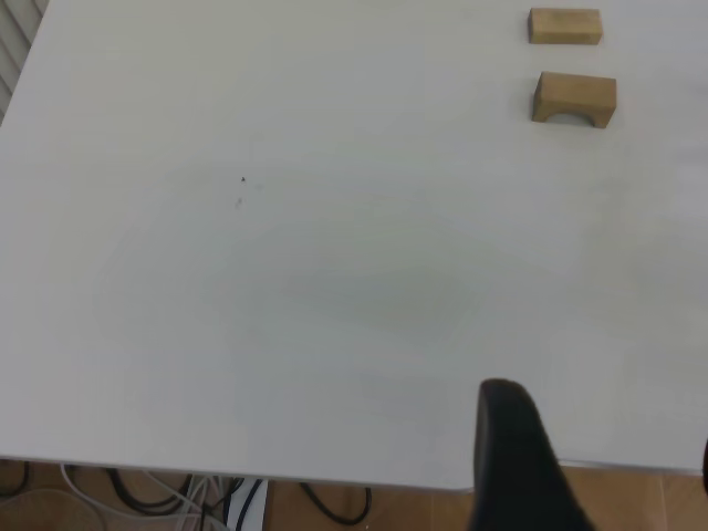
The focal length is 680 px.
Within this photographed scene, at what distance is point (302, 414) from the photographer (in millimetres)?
463

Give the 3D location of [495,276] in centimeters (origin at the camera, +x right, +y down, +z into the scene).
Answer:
(10.0, 0.2, 50.6)

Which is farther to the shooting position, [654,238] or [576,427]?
[654,238]

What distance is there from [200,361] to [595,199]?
324 millimetres

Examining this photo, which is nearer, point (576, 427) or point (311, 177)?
point (576, 427)

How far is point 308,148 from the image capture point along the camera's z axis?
561 millimetres

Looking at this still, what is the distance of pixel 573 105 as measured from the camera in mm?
545

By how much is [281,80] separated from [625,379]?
371 millimetres

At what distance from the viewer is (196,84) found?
59.4 centimetres

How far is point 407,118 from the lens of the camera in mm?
573

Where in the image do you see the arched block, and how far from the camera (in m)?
(574, 99), 0.543 m

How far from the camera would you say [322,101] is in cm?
58.3

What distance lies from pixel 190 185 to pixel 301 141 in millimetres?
98

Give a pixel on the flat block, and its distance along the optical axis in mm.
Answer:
(564, 24), 594 mm

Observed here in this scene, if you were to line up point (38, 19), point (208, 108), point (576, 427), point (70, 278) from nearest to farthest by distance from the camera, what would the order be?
point (576, 427) → point (70, 278) → point (208, 108) → point (38, 19)

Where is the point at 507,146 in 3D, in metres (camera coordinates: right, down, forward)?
(0.120, -0.104, 0.557)

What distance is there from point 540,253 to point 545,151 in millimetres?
96

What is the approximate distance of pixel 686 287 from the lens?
1.636ft

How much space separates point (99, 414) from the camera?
467mm
